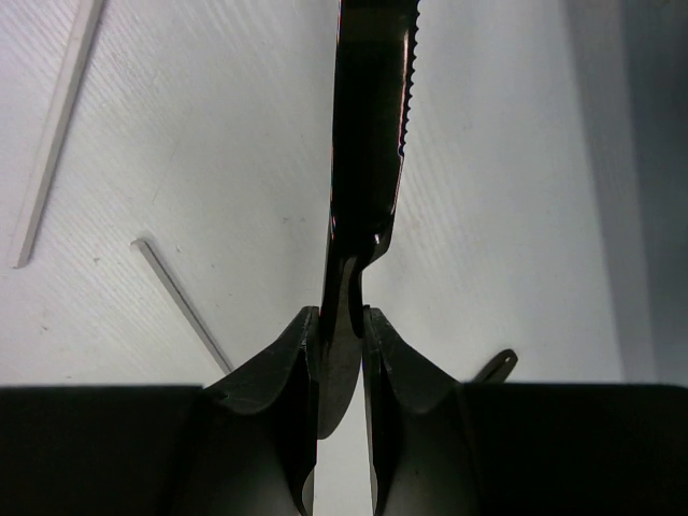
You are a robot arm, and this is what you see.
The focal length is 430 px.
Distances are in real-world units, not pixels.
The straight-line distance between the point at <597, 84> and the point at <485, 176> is 6 cm.
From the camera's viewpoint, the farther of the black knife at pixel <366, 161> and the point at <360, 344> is the point at <360, 344>.
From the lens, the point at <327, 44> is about 16 cm away.
